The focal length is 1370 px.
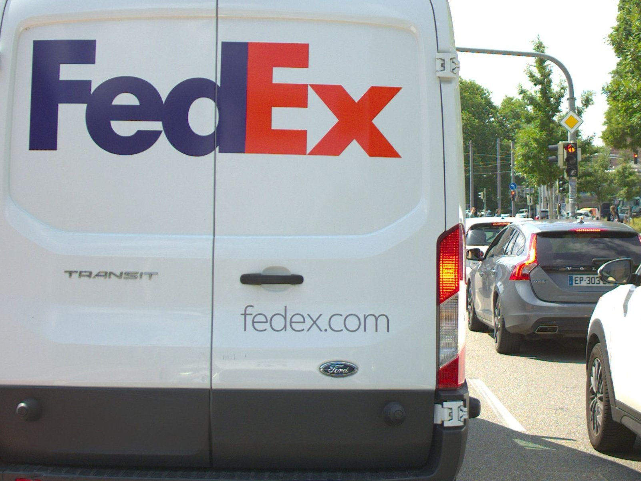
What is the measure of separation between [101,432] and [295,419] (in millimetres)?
724

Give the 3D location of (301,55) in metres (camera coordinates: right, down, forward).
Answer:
(-0.07, -0.70, 5.20)

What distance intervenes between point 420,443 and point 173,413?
926 millimetres

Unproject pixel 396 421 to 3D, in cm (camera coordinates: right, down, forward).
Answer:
(29, 67, 515)

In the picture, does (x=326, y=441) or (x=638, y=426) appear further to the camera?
(x=638, y=426)

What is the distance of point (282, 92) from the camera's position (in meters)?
5.23

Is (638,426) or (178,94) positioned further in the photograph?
(638,426)

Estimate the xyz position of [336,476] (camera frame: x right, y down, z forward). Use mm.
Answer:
(59, 873, 5109)

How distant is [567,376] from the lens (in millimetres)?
13085

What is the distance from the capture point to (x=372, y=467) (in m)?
4.95

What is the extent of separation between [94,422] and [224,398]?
537 mm

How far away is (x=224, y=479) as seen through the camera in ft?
16.8

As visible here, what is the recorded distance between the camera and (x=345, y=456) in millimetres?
5093

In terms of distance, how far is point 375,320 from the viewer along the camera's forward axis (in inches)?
204

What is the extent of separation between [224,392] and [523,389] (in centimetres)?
740

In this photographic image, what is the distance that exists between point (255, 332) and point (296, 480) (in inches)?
22.4

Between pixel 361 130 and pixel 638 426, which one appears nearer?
pixel 361 130

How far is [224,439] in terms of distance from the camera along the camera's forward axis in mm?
5101

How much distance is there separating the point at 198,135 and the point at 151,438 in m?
1.15

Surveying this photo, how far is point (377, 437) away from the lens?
512cm

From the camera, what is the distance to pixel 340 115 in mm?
5162
